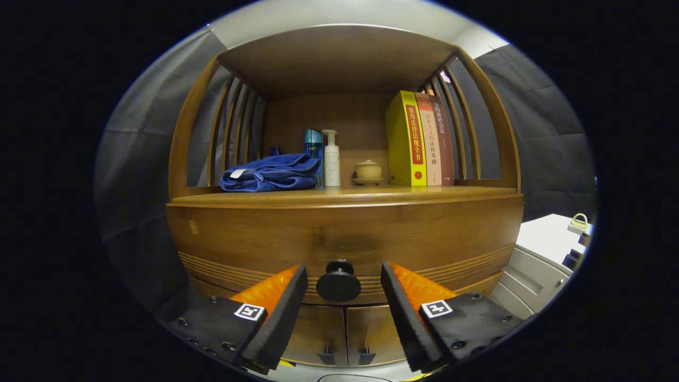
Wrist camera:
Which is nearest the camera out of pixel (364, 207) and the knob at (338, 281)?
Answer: the knob at (338, 281)
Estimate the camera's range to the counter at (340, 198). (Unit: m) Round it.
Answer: 0.17 metres
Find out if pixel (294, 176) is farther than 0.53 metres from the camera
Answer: no
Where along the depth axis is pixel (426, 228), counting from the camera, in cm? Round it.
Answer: 17 centimetres
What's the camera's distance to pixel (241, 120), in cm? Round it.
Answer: 36 centimetres
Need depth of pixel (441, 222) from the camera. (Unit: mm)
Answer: 167 millimetres
